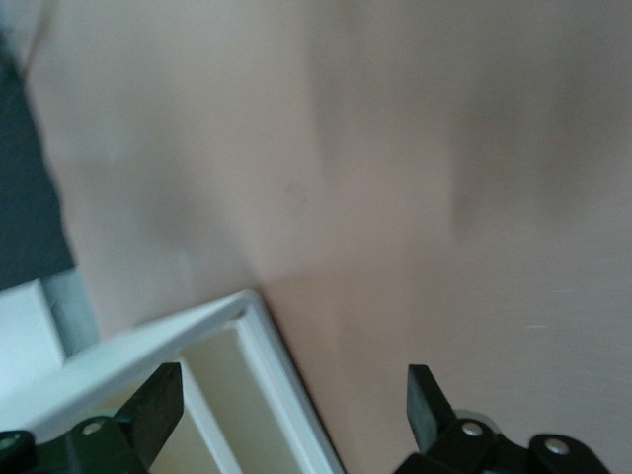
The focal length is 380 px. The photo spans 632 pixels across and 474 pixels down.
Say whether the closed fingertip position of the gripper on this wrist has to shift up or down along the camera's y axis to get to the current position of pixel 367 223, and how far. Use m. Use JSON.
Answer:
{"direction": "up", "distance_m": 0.074}

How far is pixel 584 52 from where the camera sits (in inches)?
6.24

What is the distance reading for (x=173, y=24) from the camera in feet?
1.012

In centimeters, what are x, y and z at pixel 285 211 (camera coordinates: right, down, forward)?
(-2.6, -2.3, 29.5)

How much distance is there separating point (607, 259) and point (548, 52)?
0.097 m

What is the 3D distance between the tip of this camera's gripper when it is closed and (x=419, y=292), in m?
0.113

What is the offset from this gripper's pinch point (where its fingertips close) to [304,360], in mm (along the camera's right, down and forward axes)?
(-2, 44, 174)

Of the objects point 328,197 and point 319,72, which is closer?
point 319,72

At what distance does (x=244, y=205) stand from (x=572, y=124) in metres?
0.236

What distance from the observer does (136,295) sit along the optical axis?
1.705 feet

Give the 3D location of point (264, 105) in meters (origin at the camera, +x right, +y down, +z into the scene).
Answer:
(-0.040, -0.098, 0.275)

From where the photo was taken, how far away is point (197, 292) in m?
0.416

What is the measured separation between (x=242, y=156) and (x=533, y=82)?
20.8cm

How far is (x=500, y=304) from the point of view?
0.701ft

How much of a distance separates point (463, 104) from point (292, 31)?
0.121 meters

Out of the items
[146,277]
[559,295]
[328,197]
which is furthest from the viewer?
[146,277]

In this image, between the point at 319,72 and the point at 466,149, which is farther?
the point at 319,72

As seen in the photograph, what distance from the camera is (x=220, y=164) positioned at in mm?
325

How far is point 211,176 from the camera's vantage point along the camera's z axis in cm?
33.8

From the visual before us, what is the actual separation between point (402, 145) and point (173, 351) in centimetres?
21.4

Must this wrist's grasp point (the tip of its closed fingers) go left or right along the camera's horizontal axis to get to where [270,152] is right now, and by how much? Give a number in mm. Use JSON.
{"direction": "left", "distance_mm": 26}

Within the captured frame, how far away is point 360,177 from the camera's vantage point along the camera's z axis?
0.244 m

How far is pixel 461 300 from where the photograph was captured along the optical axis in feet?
0.746

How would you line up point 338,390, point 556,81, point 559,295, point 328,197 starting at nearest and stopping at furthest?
point 556,81
point 559,295
point 328,197
point 338,390

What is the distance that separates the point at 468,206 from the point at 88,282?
630 mm

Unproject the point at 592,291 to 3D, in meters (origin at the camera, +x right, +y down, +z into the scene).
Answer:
(0.132, 0.024, 0.183)

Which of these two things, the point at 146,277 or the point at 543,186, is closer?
the point at 543,186
